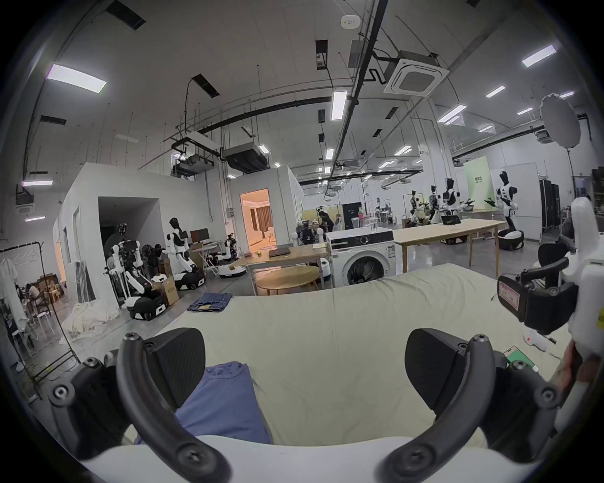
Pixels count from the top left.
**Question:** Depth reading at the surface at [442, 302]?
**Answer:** 2.2 ft

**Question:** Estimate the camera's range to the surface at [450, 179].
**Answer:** 10.5 ft

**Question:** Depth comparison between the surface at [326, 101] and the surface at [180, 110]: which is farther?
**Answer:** the surface at [180, 110]

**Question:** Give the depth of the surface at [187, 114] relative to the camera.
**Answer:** 13.1 ft

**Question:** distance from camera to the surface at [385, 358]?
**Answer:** 1.5 ft

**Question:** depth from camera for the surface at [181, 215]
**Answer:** 15.2 ft

